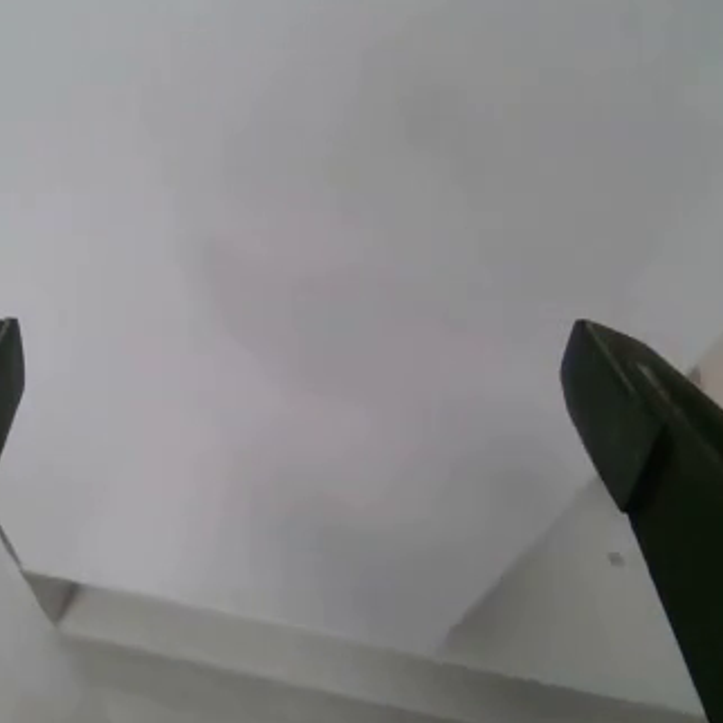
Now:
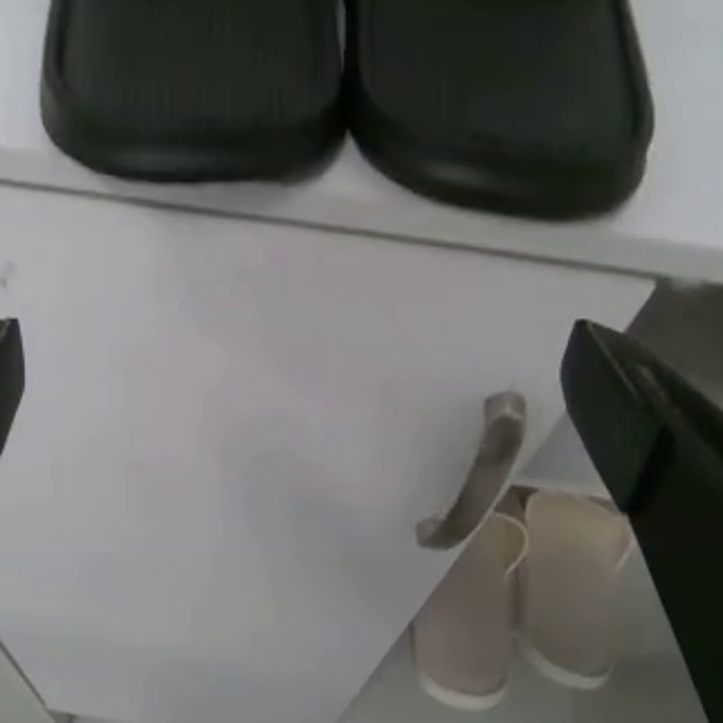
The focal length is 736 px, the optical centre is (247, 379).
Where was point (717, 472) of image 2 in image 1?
on the gripper
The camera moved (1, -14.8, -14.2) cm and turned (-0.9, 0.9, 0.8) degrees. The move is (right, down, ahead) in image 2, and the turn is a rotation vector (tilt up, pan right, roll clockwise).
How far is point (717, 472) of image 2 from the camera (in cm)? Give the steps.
Same point in image 1: it moves with the camera, so can't triangulate
Depth by eye ≈ 8.6 cm
